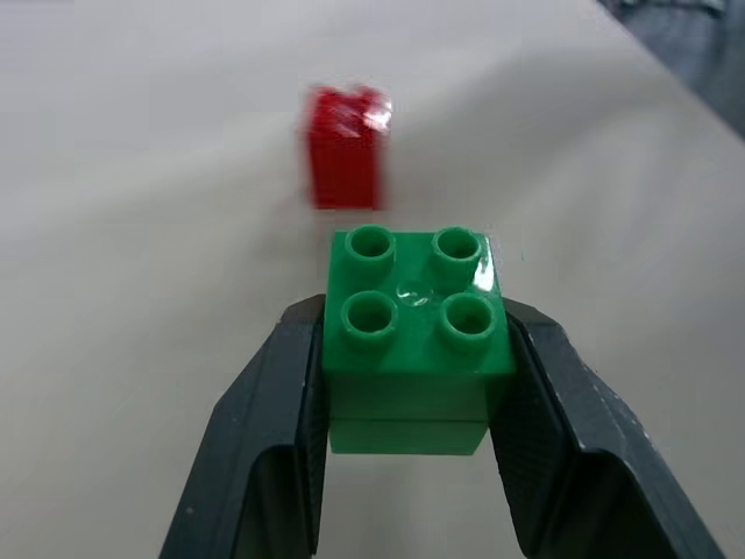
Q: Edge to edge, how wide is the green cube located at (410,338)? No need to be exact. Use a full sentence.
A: In reality, the green cube located at (410,338) is 0.03 m wide.
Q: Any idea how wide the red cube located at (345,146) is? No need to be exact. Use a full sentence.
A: Edge to edge, the red cube located at (345,146) spans 0.03 m.
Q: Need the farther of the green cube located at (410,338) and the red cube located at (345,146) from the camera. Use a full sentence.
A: Of the green cube located at (410,338) and the red cube located at (345,146), the one sitting further away is the red cube.
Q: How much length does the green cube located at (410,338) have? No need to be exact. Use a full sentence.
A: In real life, the green cube located at (410,338) is about 0.04 m long.
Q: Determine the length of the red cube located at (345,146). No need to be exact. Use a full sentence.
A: The estimate for the length of the red cube located at (345,146) is 0.05 m.
